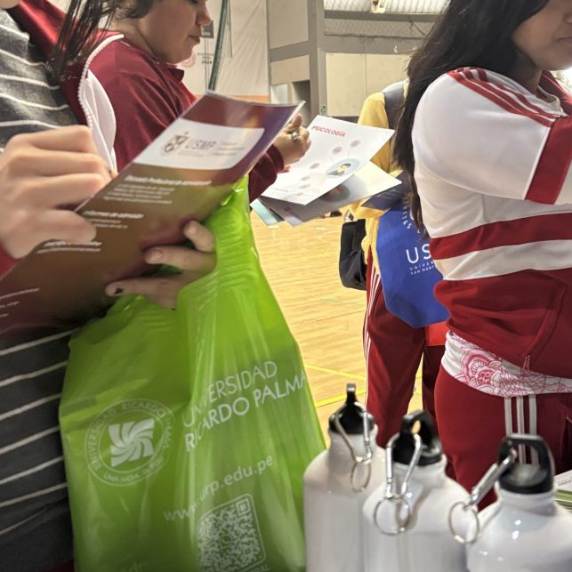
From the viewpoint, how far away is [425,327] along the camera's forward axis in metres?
2.33

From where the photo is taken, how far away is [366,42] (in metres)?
17.3

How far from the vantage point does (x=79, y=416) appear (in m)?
0.78

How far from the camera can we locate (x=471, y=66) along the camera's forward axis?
1.36 metres

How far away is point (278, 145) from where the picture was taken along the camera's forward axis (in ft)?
4.51

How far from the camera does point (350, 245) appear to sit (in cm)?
274

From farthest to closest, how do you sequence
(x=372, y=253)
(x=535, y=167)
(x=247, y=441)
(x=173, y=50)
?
(x=372, y=253), (x=173, y=50), (x=535, y=167), (x=247, y=441)

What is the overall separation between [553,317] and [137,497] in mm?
684

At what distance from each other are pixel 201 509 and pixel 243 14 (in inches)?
597

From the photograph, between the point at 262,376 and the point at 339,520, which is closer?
the point at 339,520

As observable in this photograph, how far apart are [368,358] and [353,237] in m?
0.46

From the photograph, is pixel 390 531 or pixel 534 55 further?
pixel 534 55

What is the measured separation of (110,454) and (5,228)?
0.75ft

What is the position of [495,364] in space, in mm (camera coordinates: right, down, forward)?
(314, 118, 1317)

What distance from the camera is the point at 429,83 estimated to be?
1414 millimetres

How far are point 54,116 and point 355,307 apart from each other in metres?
5.05

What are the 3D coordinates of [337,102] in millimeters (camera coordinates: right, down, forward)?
(1008, -3591, 17098)

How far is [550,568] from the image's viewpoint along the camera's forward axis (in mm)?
521

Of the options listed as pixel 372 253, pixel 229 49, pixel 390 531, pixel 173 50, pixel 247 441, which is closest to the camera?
pixel 390 531

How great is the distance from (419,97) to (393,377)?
1068mm

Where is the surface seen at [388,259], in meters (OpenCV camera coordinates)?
(0.26, -0.07, 2.20)

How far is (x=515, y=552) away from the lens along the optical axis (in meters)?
0.52

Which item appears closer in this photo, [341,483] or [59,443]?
[341,483]
